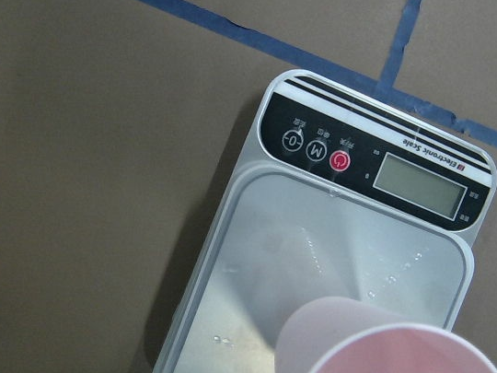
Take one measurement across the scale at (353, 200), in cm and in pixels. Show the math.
Actual size ≈ 14.8 cm
Edge pixels: (210, 227), (451, 326)
Apparent size = √((451 − 210)² + (326 − 227)²) = 261 px
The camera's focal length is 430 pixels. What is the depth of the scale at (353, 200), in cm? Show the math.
Depth = focal length × actual size / apparent size = 430 × 14.8 / 261 = 24.4 cm
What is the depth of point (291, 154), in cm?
23.7
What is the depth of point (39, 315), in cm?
24.6
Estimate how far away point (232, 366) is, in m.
0.231
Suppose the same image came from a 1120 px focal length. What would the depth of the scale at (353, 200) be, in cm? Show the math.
Depth = focal length × actual size / apparent size = 1120 × 14.8 / 261 = 63.5 cm
